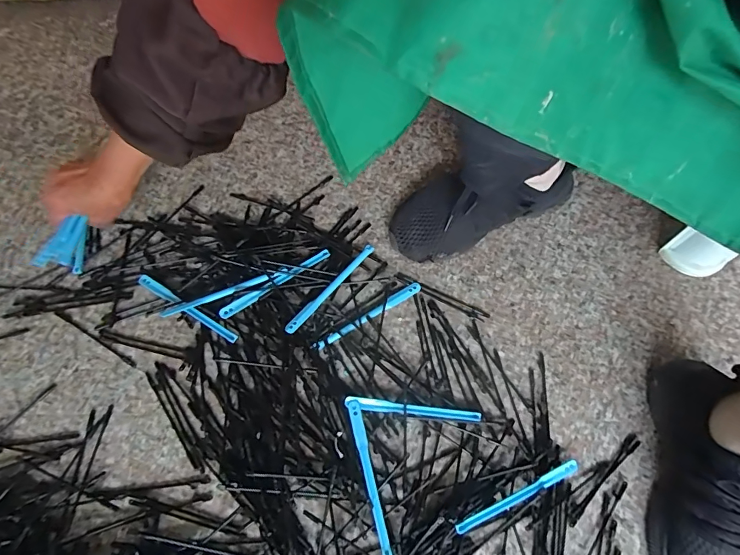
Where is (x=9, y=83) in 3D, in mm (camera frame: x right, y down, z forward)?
(-512, -274, 573)

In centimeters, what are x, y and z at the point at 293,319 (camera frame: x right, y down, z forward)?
(-8.6, 4.7, 46.3)

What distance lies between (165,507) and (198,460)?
4.9 cm

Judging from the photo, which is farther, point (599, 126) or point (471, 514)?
point (471, 514)

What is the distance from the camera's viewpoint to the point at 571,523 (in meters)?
0.423

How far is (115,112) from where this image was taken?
339 mm

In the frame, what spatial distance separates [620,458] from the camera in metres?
0.450

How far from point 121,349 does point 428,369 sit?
0.340 meters

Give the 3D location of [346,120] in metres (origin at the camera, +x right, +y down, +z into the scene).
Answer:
(-0.018, -0.115, 0.306)

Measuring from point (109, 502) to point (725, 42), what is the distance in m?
0.535

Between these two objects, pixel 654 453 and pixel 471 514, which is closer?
pixel 471 514

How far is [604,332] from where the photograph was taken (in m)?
0.504

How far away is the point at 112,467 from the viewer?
40.8 centimetres

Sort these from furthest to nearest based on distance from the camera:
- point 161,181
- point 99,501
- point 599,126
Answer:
point 161,181
point 99,501
point 599,126

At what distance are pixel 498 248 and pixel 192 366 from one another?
38.8cm

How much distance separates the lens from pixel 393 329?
0.486 metres

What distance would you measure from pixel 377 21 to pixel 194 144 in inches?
9.92

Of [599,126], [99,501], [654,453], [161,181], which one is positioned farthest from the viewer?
[161,181]

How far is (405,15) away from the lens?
159mm

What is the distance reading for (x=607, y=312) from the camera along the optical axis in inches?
20.24

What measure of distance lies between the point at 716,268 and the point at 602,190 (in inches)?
6.44

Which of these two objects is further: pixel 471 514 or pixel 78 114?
pixel 78 114

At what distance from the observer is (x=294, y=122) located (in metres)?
0.582
